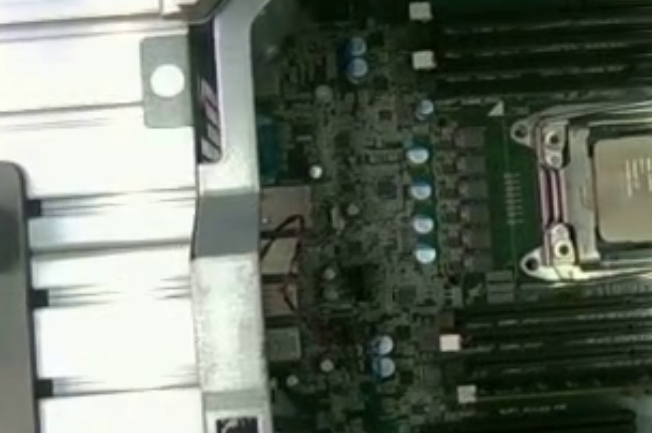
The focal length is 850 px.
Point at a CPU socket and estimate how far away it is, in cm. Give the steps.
Pixel: (638, 198)
Opposite edges: (629, 104), (642, 275)
Span in the image = sqrt((642 - 629)^2 + (275 - 104)^2) = 171 px
Physical span: about 7.2 cm
Distance = focal length * physical span / span in the image = 850 * 7.2 / 171 = 35.8 cm
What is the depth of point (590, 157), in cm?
35.4
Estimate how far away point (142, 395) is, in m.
0.370
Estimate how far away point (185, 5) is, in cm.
21.3
